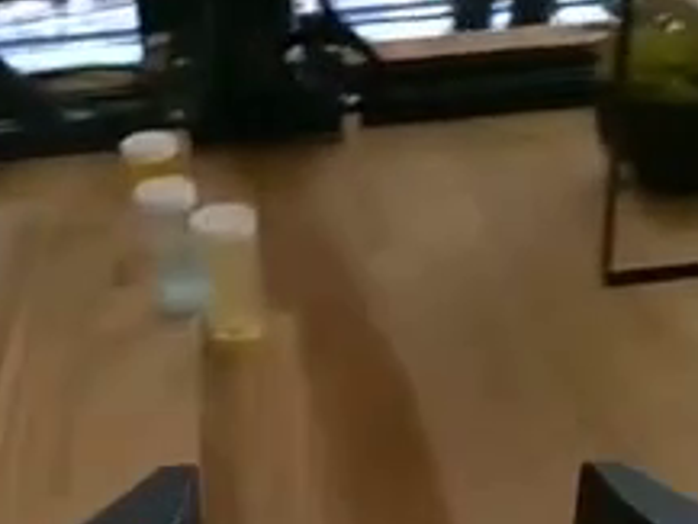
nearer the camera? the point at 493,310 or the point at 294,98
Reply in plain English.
In the comparison between the point at 493,310 and the point at 294,98, the closer to the camera is the point at 493,310.
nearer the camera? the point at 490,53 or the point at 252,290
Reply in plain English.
In the comparison between the point at 490,53 and the point at 252,290, the closer to the camera is the point at 252,290.
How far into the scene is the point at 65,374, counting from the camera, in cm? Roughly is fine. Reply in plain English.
The depth at the point at 65,374 is 45 cm.
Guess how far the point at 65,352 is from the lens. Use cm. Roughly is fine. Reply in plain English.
As far as I can tell, the point at 65,352 is 46 cm from the camera.
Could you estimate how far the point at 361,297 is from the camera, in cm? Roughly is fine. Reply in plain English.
The camera is separated from the point at 361,297 by 49 cm.
